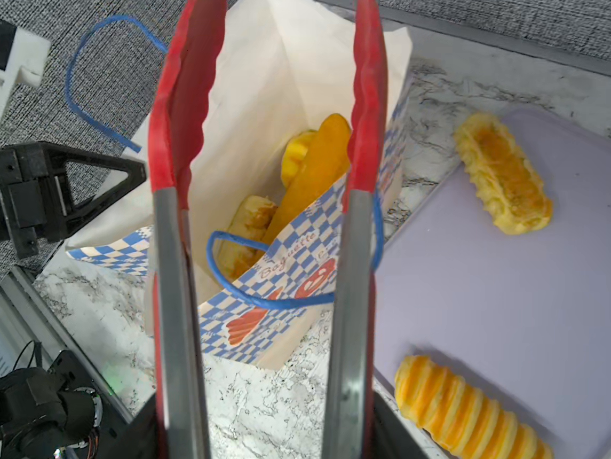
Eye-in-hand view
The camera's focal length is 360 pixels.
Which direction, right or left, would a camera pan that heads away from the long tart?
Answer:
left
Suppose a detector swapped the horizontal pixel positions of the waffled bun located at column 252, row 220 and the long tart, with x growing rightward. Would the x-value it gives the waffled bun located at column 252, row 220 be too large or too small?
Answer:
too large
